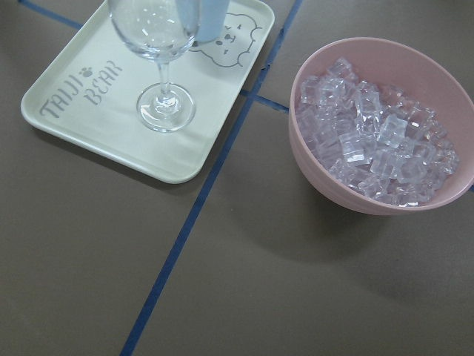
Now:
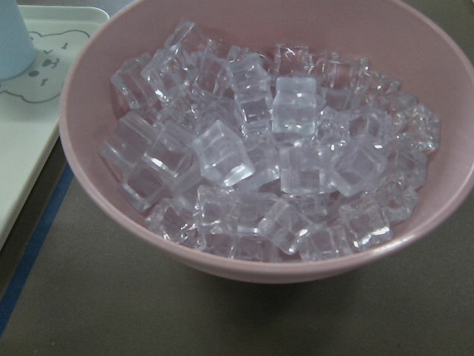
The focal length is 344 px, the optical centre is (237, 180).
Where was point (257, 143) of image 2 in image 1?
[365, 142]
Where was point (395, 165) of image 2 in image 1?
[430, 175]
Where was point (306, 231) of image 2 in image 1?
[379, 193]
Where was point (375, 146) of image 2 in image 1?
[423, 163]
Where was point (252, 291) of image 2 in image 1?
[332, 214]
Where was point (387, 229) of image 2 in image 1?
[416, 203]
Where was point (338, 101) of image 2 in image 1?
[411, 131]
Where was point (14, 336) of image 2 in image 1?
[213, 199]
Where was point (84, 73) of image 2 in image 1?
[296, 83]
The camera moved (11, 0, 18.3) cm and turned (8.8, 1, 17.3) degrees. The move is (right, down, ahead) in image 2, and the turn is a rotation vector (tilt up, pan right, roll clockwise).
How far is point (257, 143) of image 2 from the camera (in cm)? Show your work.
Match in image 1: (365, 142)
Lens distortion: small
Corrected for the turn = (365, 142) rotated by (-8.8, -1, -17.3) degrees = (348, 160)
Parallax in x = 348 − 257 = 91 px
Pixels from centre = 348 − 237 = 111 px
Depth = (focal length × move right − pixels from centre × move ahead) / parallax = (344 × 11 − 111 × 18.3) / 91 = (3784 − 2031.3) / 91 = 1752.7 / 91 = 19.3 cm
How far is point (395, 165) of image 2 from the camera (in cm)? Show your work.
Match in image 1: (430, 175)
Lens distortion: small
Corrected for the turn = (430, 175) rotated by (-8.8, -1, -17.3) degrees = (419, 171)
Parallax in x = 419 − 395 = 24 px
Pixels from centre = 419 − 237 = 182 px
Depth = (focal length × move right − pixels from centre × move ahead) / parallax = (344 × 11 − 182 × 18.3) / 24 = (3784 − 3330.6) / 24 = 453.4 / 24 = 18.9 cm
